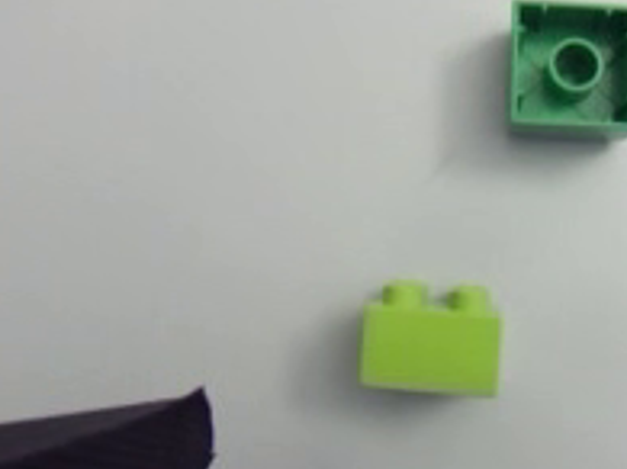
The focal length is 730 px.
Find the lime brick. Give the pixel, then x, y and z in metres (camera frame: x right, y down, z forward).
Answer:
(435, 345), at (0.027, 0.025, 0.161)

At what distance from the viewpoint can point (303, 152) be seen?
201 mm

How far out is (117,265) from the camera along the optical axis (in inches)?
8.41

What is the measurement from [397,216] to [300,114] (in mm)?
39

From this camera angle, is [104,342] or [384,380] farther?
[104,342]

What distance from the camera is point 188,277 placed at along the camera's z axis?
0.683ft

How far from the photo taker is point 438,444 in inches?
7.53

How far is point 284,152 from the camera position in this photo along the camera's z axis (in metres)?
0.202

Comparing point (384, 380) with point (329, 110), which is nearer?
point (384, 380)

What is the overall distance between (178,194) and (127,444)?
0.427ft

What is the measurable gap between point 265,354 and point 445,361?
6.1cm

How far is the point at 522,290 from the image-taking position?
0.187 metres

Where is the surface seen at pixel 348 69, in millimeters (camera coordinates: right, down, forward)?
(9, -46, 198)

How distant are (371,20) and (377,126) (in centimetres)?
3.0

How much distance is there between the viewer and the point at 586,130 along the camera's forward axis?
167 millimetres

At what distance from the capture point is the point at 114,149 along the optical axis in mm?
214

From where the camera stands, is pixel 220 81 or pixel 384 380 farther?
pixel 220 81

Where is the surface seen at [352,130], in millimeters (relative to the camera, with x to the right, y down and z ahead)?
(10, -29, 198)

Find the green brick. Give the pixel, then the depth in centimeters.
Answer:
[577, 69], 17.2 centimeters
